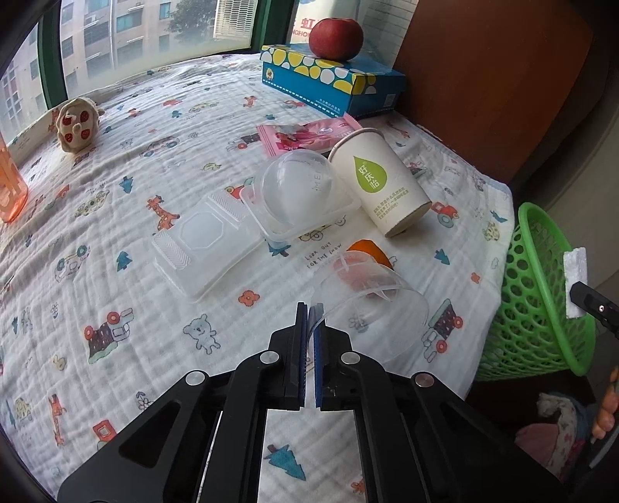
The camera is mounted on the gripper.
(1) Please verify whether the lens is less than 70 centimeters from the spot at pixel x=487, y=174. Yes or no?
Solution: yes
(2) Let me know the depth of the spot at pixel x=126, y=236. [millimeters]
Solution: about 163 millimeters
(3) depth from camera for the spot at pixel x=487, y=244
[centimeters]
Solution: about 23.3 centimeters
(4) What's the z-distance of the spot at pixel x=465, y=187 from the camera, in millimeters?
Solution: about 290 millimeters
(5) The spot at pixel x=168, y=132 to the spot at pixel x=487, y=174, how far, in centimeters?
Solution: about 52.5 centimeters
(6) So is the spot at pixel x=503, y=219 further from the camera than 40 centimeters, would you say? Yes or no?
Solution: no
